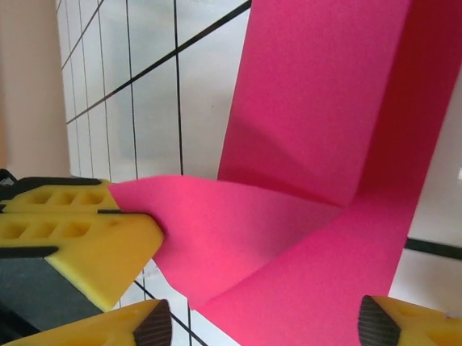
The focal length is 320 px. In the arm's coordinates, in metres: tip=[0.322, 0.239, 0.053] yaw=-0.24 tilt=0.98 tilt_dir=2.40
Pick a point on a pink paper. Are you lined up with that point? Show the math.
Pink paper: at (345, 82)
Going straight down, the gripper lands at: (345, 287)
Gap right in the image ≈ 0.002 m
Gap up in the image ≈ 0.073 m
Image right, in the arm's axes = (cos(yaw), sin(yaw)) = (cos(-0.24), sin(-0.24)) = (0.971, -0.238)
Image up, in the arm's axes = (-sin(yaw), cos(yaw)) = (0.238, 0.971)
Move = gap right · image right + gap up · image up = 0.002 · (0.971, -0.238) + 0.073 · (0.238, 0.971) = (0.019, 0.070) m
Target = tip + move = (0.322, 0.239) + (0.019, 0.070) = (0.341, 0.309) m
Distance to move = √(0.019² + 0.070²) = 0.073 m
Lined up (within 0.02 m)? 0.073 ≥ 0.02, so no
